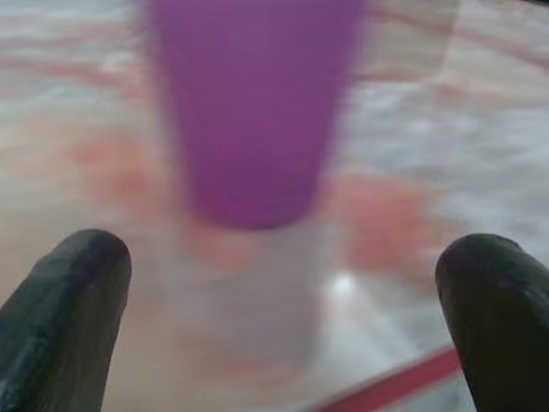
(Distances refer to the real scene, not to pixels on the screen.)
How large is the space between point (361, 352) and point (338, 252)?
4.6cm

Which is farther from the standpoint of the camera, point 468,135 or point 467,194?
point 468,135

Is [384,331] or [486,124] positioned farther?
[486,124]

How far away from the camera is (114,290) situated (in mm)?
88

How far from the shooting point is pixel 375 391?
138 mm

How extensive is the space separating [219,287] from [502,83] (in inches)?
10.57

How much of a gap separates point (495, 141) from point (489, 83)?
90 millimetres

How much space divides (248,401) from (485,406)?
0.222 feet

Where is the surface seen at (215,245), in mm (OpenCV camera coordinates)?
(-23, 15, 183)

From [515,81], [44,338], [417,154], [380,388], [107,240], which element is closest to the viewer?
[44,338]

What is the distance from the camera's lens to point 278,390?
0.135 m

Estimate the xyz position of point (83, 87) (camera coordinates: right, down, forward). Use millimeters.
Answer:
(-109, -68, 273)

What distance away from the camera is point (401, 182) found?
0.755 ft

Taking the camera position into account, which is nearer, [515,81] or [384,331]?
[384,331]

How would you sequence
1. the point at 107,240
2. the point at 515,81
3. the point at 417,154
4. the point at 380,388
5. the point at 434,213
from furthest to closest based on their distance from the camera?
the point at 515,81
the point at 417,154
the point at 434,213
the point at 380,388
the point at 107,240

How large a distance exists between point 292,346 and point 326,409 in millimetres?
22

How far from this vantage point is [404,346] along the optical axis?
0.492 feet

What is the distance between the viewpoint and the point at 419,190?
0.225 m

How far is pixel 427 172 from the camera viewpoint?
0.238 m

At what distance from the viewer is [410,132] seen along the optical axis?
0.275 m

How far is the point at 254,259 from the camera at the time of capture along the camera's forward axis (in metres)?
0.179

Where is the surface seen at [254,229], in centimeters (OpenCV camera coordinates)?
(-0.8, 0.9, 19.2)
